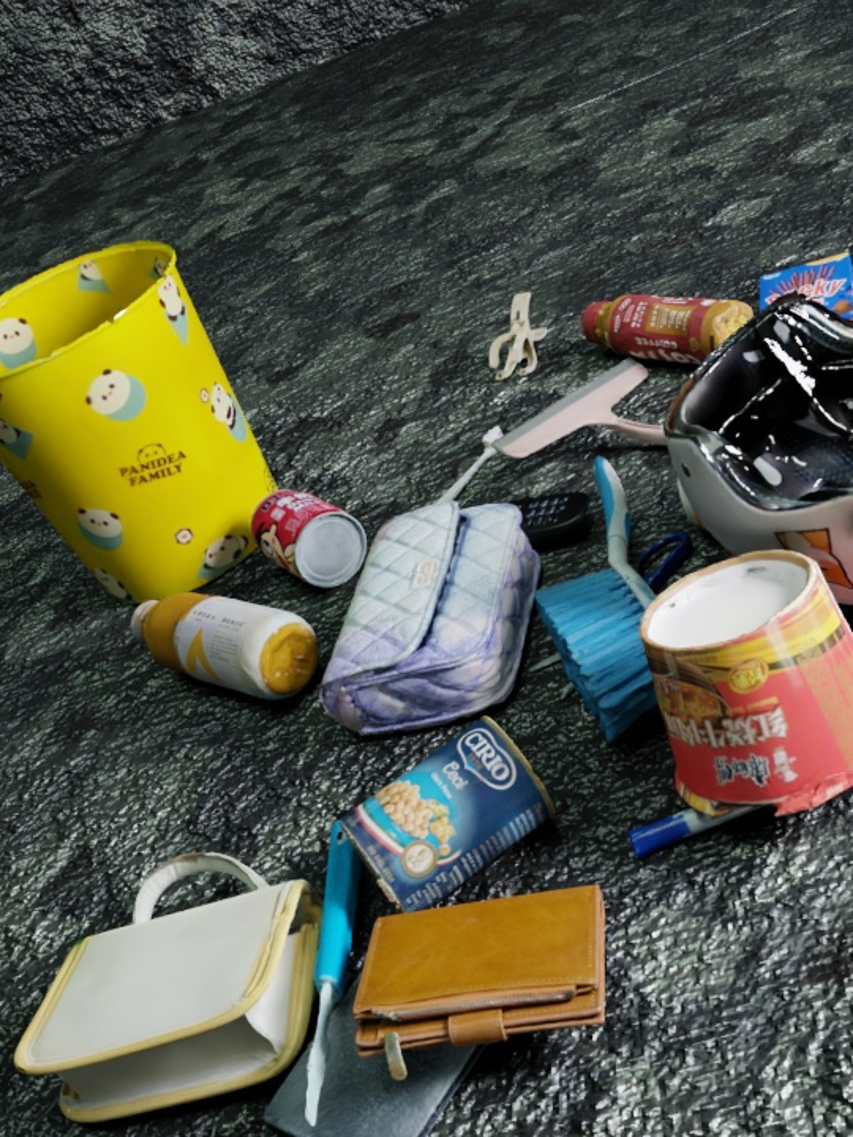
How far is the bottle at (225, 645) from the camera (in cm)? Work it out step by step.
Endpoints: (131, 619), (317, 665)
True span: about 15.0 cm
Span in pixels = sqrt((317 - 131)^2 + (665 - 619)^2) = 192 px
Focal length: about 1450 px
Depth = focal length * true span / span in pixels = 1450 * 15.0 / 192 = 113.3 cm
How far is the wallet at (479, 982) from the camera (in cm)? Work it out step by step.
Endpoints: (353, 1004), (604, 965)
True span: about 13.6 cm
Span in pixels = sqrt((604 - 353)^2 + (1004 - 965)^2) = 254 px
Depth = focal length * true span / span in pixels = 1450 * 13.6 / 254 = 77.6 cm
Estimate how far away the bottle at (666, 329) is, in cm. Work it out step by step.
Endpoints: (583, 312), (748, 321)
True span: about 15.0 cm
Span in pixels = sqrt((748 - 583)^2 + (321 - 312)^2) = 165 px
Depth = focal length * true span / span in pixels = 1450 * 15.0 / 165 = 131.8 cm
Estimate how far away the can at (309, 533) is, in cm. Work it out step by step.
Endpoints: (257, 505), (361, 568)
True span: about 10.2 cm
Span in pixels = sqrt((361 - 257)^2 + (568 - 505)^2) = 122 px
Depth = focal length * true span / span in pixels = 1450 * 10.2 / 122 = 121.2 cm
